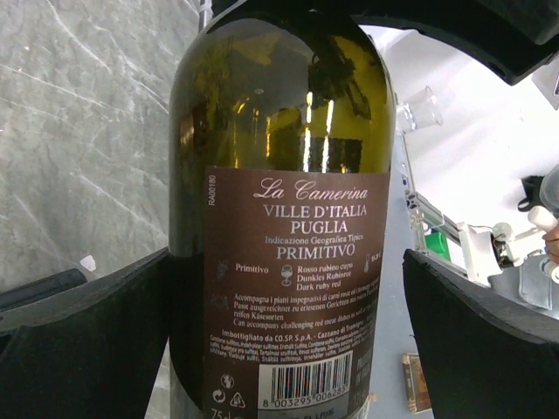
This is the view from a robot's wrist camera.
<question>Say which is more distant from the camera: the spot at (10,230) or the spot at (302,367).</question>
<answer>The spot at (10,230).</answer>
<question>Say which is more distant from the camera: the spot at (175,58) or the spot at (447,284).</question>
<answer>The spot at (175,58).</answer>
<question>Say which is more distant from the camera: the spot at (333,385) or the spot at (96,94).</question>
<answer>The spot at (96,94).</answer>
